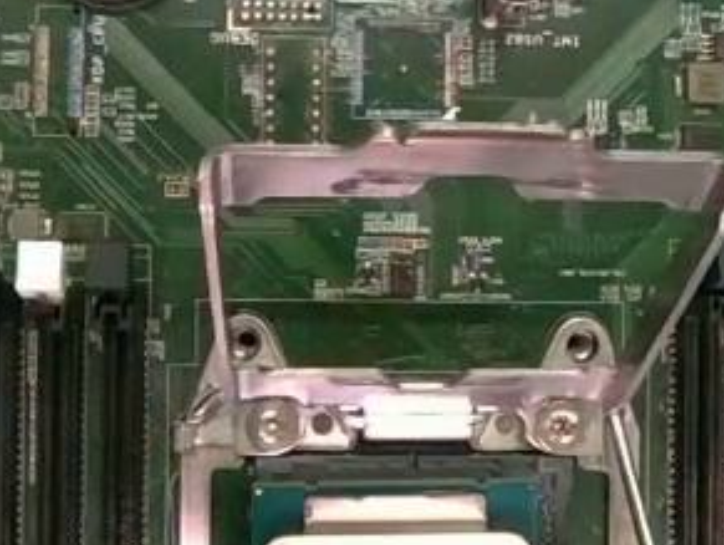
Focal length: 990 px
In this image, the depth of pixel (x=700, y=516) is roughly 16.8 centimeters.
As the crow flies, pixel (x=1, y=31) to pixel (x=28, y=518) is 8.0 centimeters.
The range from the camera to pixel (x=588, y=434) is 16.3 centimeters.
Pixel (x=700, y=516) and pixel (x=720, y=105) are 6.9 centimeters apart.
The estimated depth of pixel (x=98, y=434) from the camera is 16.0 centimeters.
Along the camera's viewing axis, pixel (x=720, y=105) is 16.7 centimeters out.
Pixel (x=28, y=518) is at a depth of 16.0 centimeters.
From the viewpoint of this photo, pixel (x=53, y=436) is 15.9 centimeters away.
